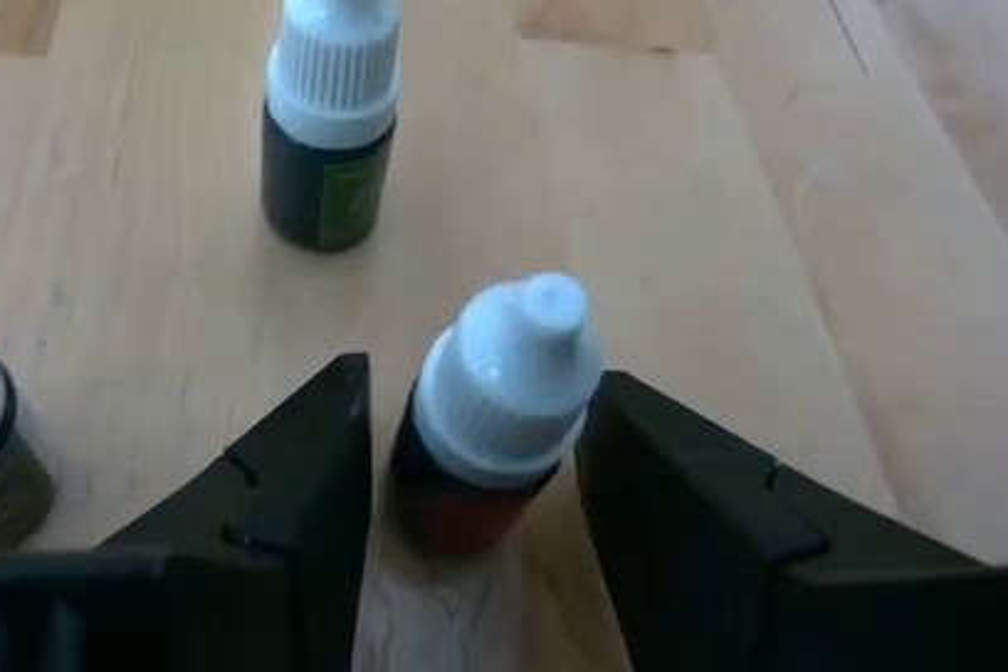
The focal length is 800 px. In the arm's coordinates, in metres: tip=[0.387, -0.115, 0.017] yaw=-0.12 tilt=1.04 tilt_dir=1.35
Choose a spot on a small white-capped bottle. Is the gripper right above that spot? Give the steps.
Small white-capped bottle: pixel (492, 418)
Going straight down, the gripper lands at: (472, 417)
Offset right in the picture ≈ -0.007 m, ignoring height (the point only appears right of the landing spot because of the viewpoint)
Offset up in the picture ≈ -0.019 m
Picture right, in the arm's axes = (cos(yaw), sin(yaw)) = (cos(-0.12), sin(-0.12)) = (0.993, -0.120)
Picture up, in the arm's axes = (-sin(yaw), cos(yaw)) = (0.120, 0.993)
Move = offset right × picture right + offset up × picture up = -0.007 × (0.993, -0.120) + (-0.019) × (0.120, 0.993) = (-0.009, -0.018) m
Goal = tip + move = (0.387, -0.115) + (-0.009, -0.018) = (0.378, -0.133) m
Length of the move = √((-0.009)² + (-0.018)²) = 0.02012 m
Lined up (within 0.02 m)? 0.02012 ≥ 0.02, so no
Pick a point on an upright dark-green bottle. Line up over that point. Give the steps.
Upright dark-green bottle: pixel (329, 97)
Going straight down, the gripper lands at: (472, 417)
Offset right in the picture ≈ -0.025 m
Offset up in the picture ≈ 0.023 m
Picture right, in the arm's axes = (cos(yaw), sin(yaw)) = (cos(-0.12), sin(-0.12)) = (0.993, -0.120)
Picture up, in the arm's axes = (-sin(yaw), cos(yaw)) = (0.120, 0.993)
Move = offset right × picture right + offset up × picture up = -0.025 × (0.993, -0.120) + 0.023 × (0.120, 0.993) = (-0.022, 0.026) m
Goal = tip + move = (0.387, -0.115) + (-0.022, 0.026) = (0.365, -0.089) m
Length of the move = √((-0.022)² + 0.026²) = 0.034 m
Already lined up (within 0.02 m)? 0.034 ≥ 0.02, so no
